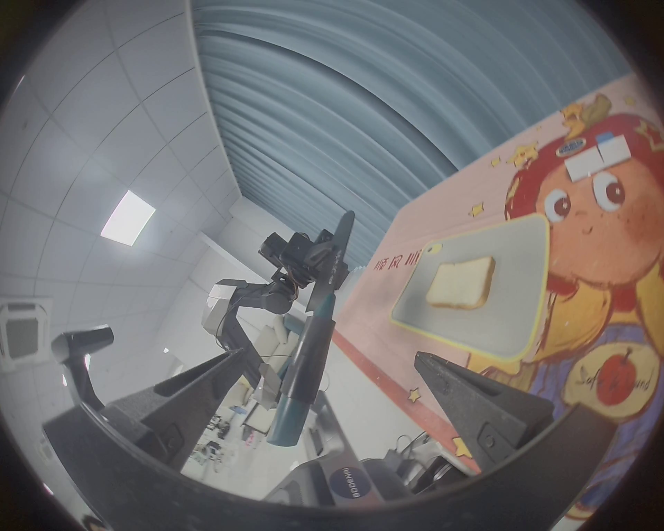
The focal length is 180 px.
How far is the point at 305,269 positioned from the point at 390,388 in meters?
0.22

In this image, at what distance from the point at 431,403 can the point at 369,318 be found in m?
0.24

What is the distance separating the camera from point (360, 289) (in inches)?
21.35

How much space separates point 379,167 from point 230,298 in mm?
1221

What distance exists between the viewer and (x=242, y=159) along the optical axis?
2.00 metres

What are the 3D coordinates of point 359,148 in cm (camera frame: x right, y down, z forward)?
(18.8, -80.3, 108.8)

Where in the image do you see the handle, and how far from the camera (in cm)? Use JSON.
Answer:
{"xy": [301, 387], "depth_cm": 7.3}

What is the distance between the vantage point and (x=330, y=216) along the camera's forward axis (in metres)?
2.16

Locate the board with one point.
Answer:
(515,325)

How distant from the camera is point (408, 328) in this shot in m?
0.27

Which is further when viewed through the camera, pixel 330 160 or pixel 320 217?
pixel 320 217

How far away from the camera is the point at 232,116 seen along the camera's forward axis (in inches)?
51.77

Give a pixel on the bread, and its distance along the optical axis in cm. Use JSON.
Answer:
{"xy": [461, 282], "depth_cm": 21.3}

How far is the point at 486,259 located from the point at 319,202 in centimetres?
196.9

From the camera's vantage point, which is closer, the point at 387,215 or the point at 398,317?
the point at 398,317

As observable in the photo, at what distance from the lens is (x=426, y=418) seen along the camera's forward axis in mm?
145

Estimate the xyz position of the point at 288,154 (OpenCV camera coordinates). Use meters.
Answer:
(-0.413, -1.063, 1.514)

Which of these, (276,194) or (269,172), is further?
(276,194)

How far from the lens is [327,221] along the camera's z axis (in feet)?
7.50

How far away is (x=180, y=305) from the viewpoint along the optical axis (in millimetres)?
2626
